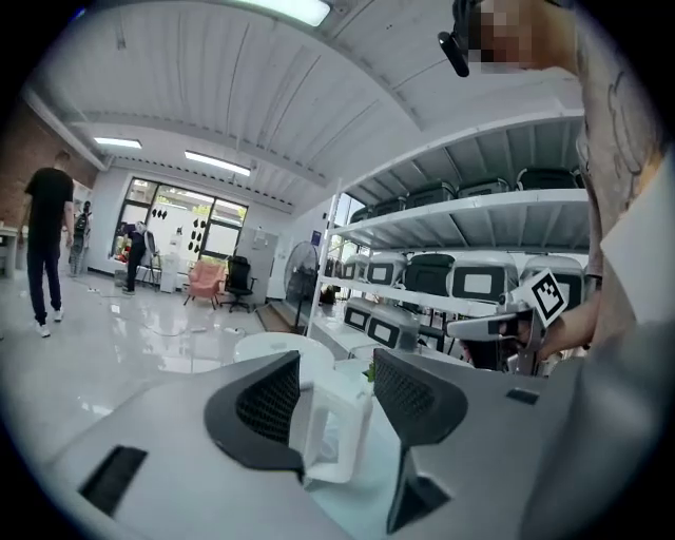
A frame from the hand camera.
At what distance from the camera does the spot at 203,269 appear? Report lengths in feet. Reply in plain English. Close to 9.0 feet.
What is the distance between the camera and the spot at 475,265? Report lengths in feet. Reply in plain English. 1.9 feet, roughly.
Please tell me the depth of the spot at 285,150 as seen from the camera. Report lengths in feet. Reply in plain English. That's 7.1 feet.
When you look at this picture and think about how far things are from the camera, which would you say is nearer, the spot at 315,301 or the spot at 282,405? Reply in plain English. The closer one is the spot at 282,405.
